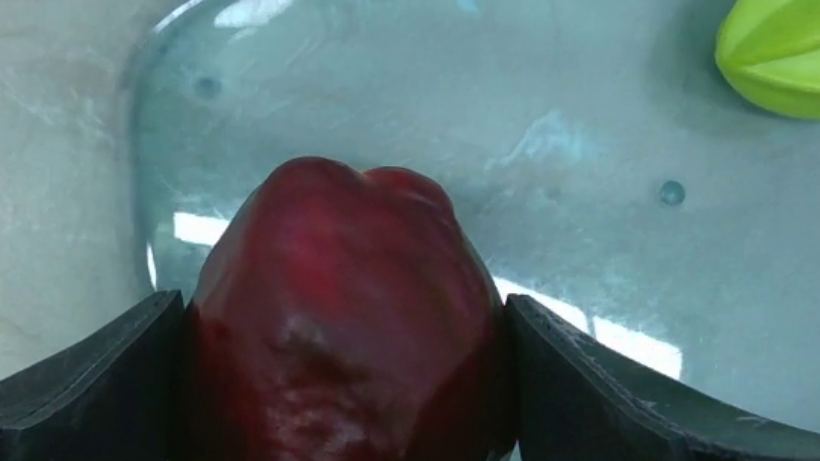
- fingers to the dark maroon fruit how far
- approx. 4.0cm
